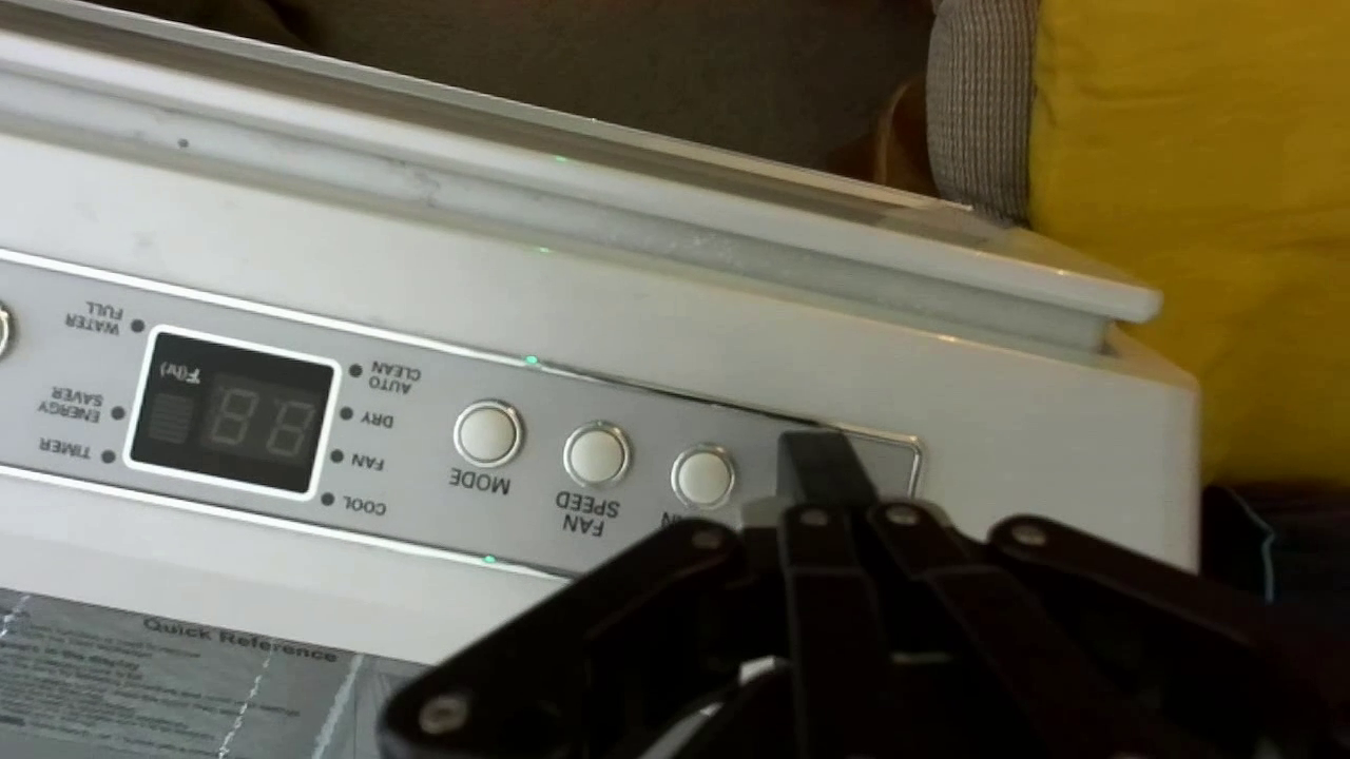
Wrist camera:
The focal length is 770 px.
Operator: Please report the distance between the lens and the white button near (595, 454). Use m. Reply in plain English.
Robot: The estimated depth of the white button near (595, 454) from the camera is 0.185 meters.
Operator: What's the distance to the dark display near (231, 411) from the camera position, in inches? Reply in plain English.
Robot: The dark display near (231, 411) sits 7.1 inches from the camera.
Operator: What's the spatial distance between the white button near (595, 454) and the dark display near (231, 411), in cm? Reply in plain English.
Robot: The distance from the white button near (595, 454) to the dark display near (231, 411) is 8.4 centimeters.
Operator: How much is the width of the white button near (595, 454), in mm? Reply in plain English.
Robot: In reality, the white button near (595, 454) is 16 millimeters wide.
